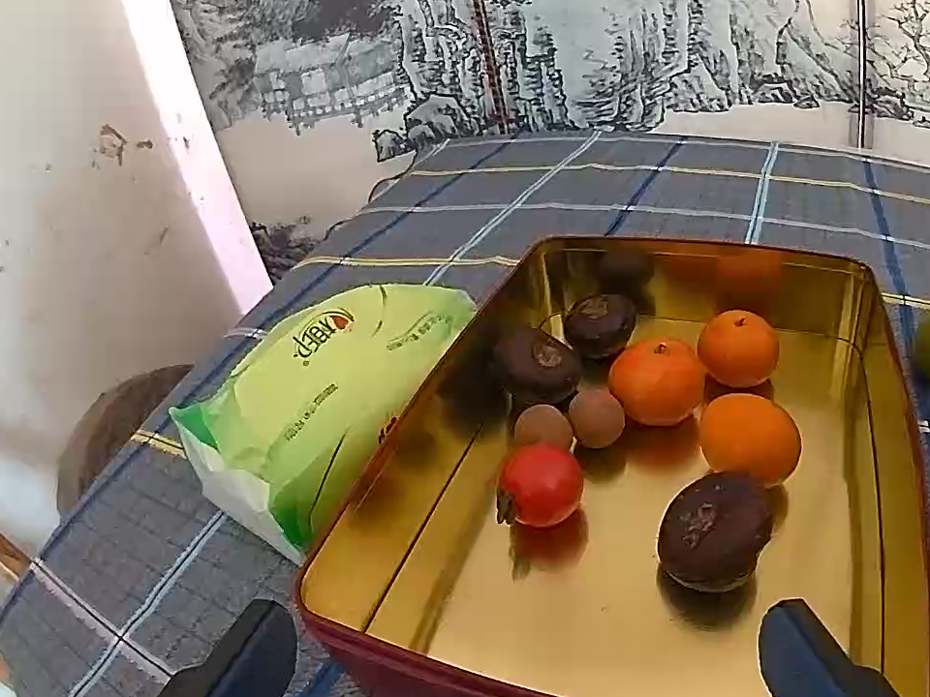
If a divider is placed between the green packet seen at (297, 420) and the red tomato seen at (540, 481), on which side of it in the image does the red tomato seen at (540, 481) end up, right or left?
Right
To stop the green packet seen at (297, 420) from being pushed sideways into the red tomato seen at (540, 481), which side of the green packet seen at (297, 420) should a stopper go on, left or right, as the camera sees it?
Right
